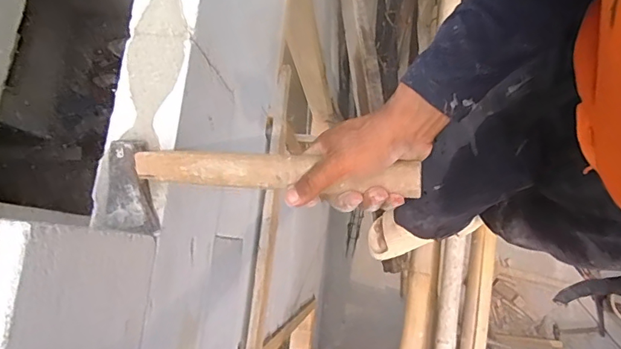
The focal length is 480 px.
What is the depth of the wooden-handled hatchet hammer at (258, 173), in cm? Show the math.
Edge pixels: (106, 177), (419, 196)
Actual size across the line of sight: about 30.7 cm
Apparent size = sqrt((419 - 106)^2 + (196 - 177)^2) = 314 px
Depth = focal length * actual size / apparent size = 480 * 30.7 / 314 = 46.9 cm
